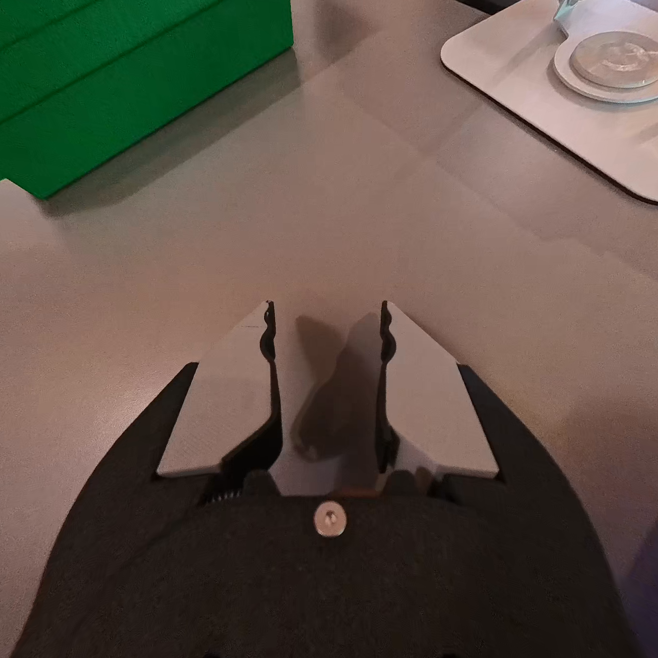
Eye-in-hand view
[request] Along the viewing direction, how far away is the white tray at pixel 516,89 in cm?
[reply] Close to 21.6 cm.
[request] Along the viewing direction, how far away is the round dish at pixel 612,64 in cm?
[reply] Close to 20.4 cm.
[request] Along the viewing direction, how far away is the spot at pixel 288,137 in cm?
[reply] Close to 22.6 cm.
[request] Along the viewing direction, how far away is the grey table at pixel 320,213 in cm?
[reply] Close to 19.7 cm.
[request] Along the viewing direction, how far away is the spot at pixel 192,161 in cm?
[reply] Close to 22.5 cm.
